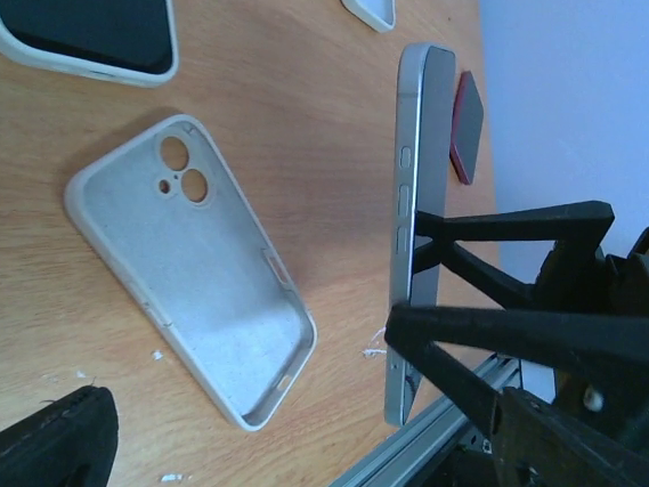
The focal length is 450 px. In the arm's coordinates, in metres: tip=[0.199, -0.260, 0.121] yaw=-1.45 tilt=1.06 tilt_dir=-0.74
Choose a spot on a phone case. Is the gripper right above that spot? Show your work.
Phone case: at (199, 264)
Where the gripper would land: (55, 372)
Offset right in the picture ≈ 0.060 m
Offset up in the picture ≈ 0.047 m
Picture right, in the arm's axes = (cos(yaw), sin(yaw)) = (cos(-1.45), sin(-1.45)) = (0.121, -0.993)
Picture up, in the arm's axes = (-sin(yaw), cos(yaw)) = (0.993, 0.121)
Move = offset right · picture right + offset up · picture up = 0.060 · (0.121, -0.993) + 0.047 · (0.993, 0.121) = (0.054, -0.054) m
Target = tip + move = (0.199, -0.260) + (0.054, -0.054) = (0.253, -0.314) m
Distance to move = √(0.054² + (-0.054)²) = 0.076 m
Lined up (within 0.02 m)? 0.076 ≥ 0.02, so no
